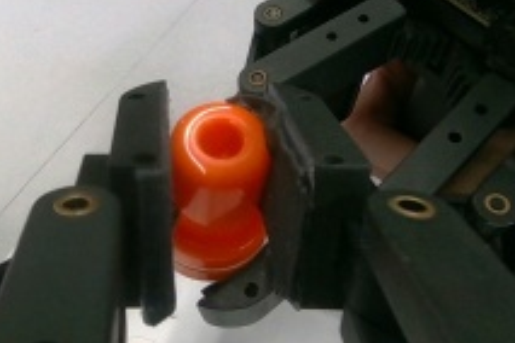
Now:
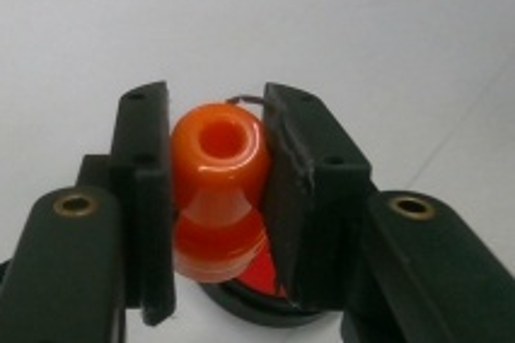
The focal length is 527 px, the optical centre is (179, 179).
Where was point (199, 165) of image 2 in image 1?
moved
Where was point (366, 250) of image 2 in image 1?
on the gripper
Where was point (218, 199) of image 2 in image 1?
moved
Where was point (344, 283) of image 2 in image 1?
on the gripper
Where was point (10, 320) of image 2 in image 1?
on the gripper
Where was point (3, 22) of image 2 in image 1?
out of view
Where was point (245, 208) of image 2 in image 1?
moved
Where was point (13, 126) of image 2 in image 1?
out of view
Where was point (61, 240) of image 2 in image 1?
on the gripper
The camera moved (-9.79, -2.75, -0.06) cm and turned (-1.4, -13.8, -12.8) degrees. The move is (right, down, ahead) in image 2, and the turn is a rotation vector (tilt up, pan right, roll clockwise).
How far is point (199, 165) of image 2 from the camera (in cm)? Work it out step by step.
Match in image 1: it moved, so can't triangulate
Depth by eye ≈ 9.8 cm
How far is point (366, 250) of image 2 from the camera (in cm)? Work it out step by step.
Match in image 1: it moves with the camera, so can't triangulate
Depth by eye ≈ 7.8 cm
